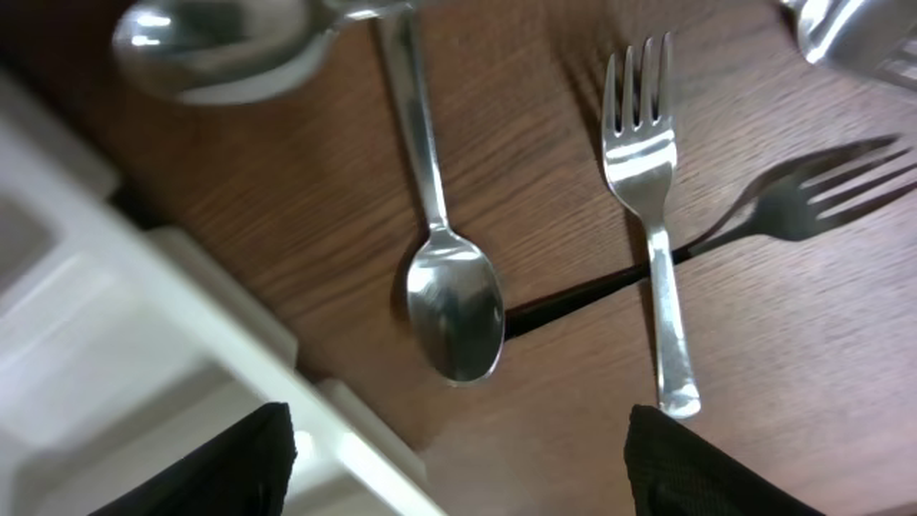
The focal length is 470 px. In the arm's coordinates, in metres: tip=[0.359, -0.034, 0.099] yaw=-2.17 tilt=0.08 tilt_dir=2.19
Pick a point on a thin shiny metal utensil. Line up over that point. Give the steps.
Thin shiny metal utensil: pixel (638, 134)
Where the gripper would land: (463, 211)
Error right in the picture ≈ 0.065 m
Error up in the picture ≈ 0.033 m
Picture right, in the arm's axes = (cos(yaw), sin(yaw)) = (cos(-2.17), sin(-2.17)) = (-0.564, -0.826)
Picture up, in the arm's axes = (-sin(yaw), cos(yaw)) = (0.826, -0.564)
Move = error right × picture right + error up × picture up = 0.065 × (-0.564, -0.826) + 0.033 × (0.826, -0.564) = (-0.009, -0.072) m
Target = tip + move = (0.359, -0.034) + (-0.009, -0.072) = (0.350, -0.106) m
Distance to move = √((-0.009)² + (-0.072)²) = 0.073 m
Already lined up (within 0.02 m)? 0.073 ≥ 0.02, so no
